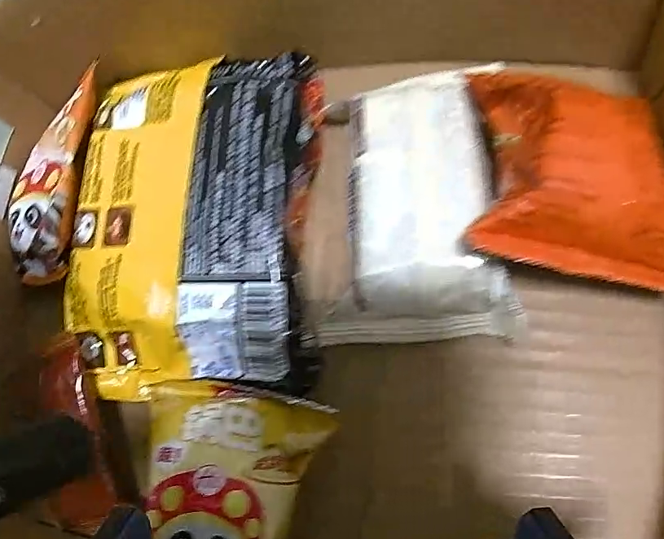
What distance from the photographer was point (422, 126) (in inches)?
6.70

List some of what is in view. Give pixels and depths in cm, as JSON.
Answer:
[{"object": "yellow panda packet", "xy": [230, 483], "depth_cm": 15.2}]

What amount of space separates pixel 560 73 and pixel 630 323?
0.12 meters

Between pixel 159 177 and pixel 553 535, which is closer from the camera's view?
pixel 553 535

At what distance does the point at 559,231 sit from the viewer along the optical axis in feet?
0.47

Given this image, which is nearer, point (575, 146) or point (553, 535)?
point (553, 535)

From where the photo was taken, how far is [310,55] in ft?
0.76

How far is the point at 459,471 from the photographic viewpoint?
0.16 metres

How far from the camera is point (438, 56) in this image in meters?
0.22

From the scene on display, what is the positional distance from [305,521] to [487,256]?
115 millimetres

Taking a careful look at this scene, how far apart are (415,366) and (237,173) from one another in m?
0.10

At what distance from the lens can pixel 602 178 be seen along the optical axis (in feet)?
0.46

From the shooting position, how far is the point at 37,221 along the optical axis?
20.6 centimetres

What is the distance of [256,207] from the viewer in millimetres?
179

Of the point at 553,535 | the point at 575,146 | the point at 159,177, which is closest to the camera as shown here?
the point at 553,535

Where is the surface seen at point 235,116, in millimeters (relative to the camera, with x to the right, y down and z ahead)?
(-37, -62, 189)

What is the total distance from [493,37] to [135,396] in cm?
22.1

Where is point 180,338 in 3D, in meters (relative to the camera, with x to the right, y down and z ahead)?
(-0.057, 0.024, 0.179)
